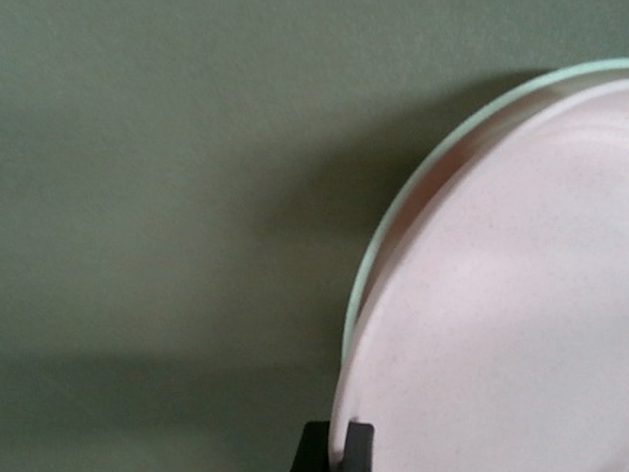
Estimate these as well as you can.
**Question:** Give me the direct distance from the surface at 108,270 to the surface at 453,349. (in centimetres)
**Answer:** About 11.6 cm apart.

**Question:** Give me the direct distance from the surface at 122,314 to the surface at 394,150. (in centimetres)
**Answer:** About 10.8 cm apart.

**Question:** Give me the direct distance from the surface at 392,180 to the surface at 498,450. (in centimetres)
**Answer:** About 10.5 cm apart.

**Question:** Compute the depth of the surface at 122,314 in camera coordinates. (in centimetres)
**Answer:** Approximately 19.6 cm.

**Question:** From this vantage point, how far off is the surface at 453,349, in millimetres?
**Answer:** 179 mm from the camera.

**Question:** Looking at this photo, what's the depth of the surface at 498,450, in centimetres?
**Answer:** Roughly 19.5 cm.

